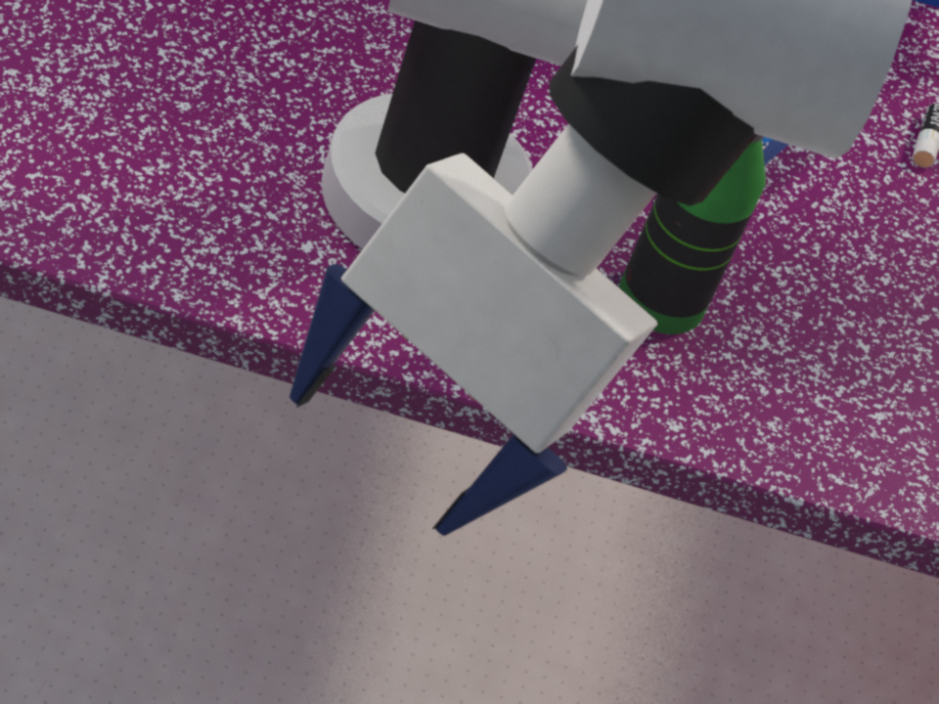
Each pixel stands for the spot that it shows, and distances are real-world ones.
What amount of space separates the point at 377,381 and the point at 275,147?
0.177 meters

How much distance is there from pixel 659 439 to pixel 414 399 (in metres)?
0.140

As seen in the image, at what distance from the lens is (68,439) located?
2.298 meters

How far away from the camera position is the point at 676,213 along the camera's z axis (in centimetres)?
141.0

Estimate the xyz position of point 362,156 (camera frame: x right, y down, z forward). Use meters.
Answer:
(-0.062, -0.112, 1.457)

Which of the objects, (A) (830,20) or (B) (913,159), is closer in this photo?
(A) (830,20)

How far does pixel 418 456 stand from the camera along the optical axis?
93.90 inches

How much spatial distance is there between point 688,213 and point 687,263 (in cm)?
3.6

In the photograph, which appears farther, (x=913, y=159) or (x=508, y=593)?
(x=508, y=593)

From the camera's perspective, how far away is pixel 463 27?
1342 mm

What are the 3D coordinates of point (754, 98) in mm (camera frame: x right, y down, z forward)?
(99, -88, 881)

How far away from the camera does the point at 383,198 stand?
4.720 ft

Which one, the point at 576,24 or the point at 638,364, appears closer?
the point at 576,24

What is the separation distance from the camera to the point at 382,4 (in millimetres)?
1601

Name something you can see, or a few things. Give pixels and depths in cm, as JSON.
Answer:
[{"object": "battery", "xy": [927, 138], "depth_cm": 162.4}]

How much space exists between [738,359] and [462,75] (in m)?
0.245

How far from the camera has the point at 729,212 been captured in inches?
55.04

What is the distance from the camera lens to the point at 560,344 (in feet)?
3.056
